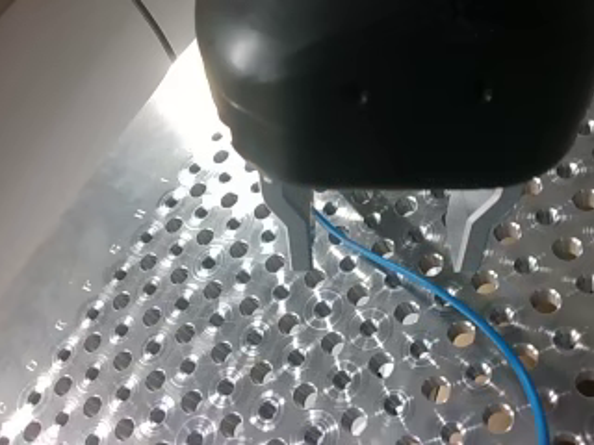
**Could you estimate how far the spot at (71,340) is from the camera? In centimeters, please. Just the number.**
25

**How far is the spot at (435,282) away from the spot at (6,80)? In centimeters, please. Just the number.**
207

**In this picture, how far from the camera is the spot at (554,221)? In centimeters, please. Just the number.**
19

